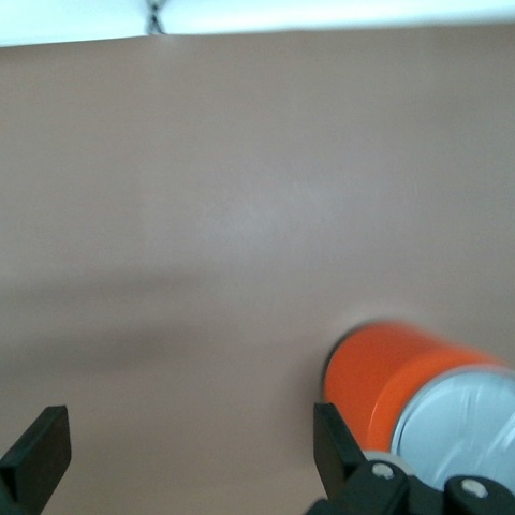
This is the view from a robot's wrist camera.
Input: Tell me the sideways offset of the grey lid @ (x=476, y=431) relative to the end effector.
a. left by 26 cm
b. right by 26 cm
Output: b.
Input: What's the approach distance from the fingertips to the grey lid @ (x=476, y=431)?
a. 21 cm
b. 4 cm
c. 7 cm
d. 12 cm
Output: a.
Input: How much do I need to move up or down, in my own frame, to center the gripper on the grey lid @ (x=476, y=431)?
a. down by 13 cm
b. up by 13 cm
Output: a.
